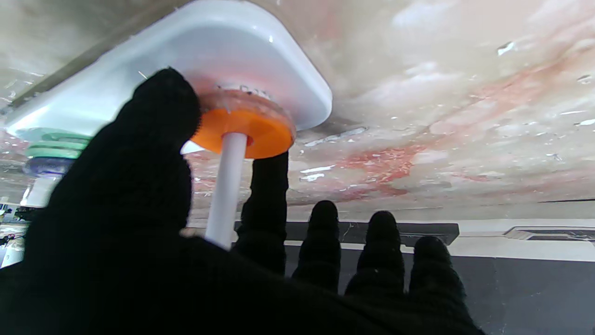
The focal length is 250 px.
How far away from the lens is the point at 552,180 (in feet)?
0.880

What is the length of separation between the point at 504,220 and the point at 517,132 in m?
0.391

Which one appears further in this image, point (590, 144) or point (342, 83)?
point (590, 144)

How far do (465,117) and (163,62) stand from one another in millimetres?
158

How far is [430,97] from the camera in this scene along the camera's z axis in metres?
0.130

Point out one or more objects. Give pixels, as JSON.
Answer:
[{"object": "green ring", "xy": [56, 151]}]

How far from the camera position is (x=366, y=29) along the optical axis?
0.091 metres

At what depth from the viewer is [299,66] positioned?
96mm

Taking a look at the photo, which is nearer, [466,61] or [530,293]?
[466,61]

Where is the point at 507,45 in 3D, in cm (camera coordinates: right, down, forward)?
(8.1, -4.5, 9.7)

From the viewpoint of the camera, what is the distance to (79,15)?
0.086 metres

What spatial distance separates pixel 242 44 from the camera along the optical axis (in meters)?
0.084

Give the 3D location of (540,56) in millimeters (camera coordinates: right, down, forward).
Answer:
(98, -43, 102)

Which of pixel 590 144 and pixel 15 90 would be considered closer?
pixel 15 90

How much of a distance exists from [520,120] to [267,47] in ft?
0.517

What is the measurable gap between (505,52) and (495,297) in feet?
1.599

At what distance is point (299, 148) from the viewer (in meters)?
0.201

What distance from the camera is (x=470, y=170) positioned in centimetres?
24.1
